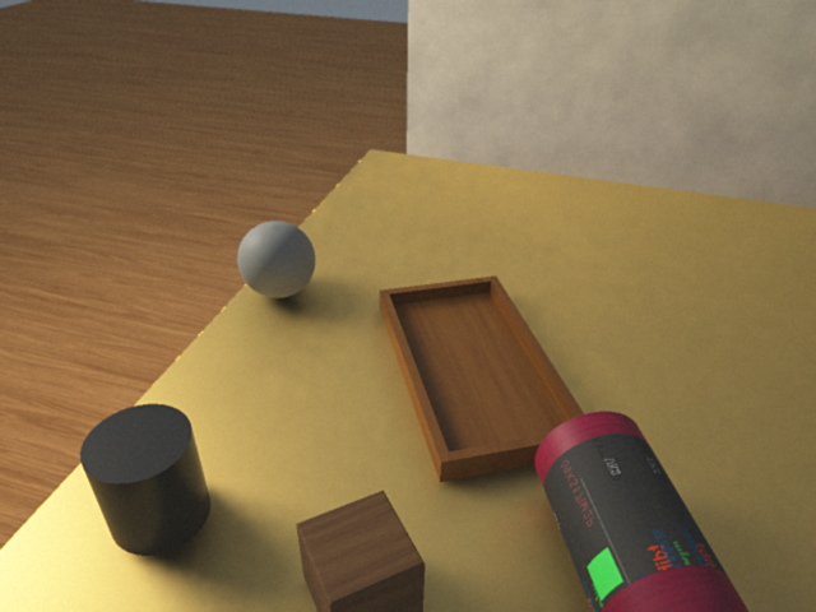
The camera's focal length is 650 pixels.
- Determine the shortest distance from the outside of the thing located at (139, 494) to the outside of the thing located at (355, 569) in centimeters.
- 6.1 centimetres.
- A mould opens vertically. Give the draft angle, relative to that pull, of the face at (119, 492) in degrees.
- 0 deg.
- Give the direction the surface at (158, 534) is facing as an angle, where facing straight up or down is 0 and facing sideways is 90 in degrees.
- 90 deg.
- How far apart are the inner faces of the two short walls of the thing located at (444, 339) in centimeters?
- 15.3 centimetres.
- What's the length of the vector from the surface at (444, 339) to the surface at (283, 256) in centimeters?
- 12.6 centimetres.
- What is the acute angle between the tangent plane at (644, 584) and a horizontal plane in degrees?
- 33 deg.
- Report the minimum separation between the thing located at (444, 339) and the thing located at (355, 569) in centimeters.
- 4.8 centimetres.
